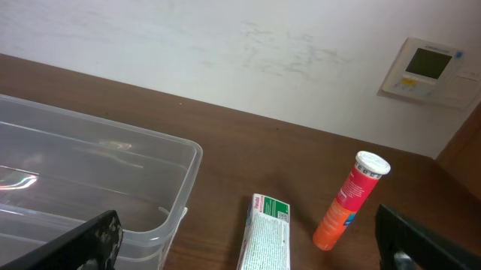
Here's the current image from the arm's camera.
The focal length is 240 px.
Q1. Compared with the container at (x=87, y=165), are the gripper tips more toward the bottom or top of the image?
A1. The gripper tips are nearer the bottom of the image than the container at (x=87, y=165).

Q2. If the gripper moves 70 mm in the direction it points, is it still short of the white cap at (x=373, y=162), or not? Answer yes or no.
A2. Yes.

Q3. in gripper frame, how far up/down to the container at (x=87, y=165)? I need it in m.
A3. It's 0.084 m down in the gripper's frame.

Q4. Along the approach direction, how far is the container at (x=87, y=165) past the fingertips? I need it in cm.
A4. Close to 17.6 cm.

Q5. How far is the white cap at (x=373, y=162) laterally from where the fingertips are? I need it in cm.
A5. 13.8 cm to the right or so.

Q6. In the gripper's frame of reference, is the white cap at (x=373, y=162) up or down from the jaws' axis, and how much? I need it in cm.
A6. Move the gripper 5.9 cm down.

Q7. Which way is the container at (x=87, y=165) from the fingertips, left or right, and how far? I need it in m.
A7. Probably 0.182 m to the left.

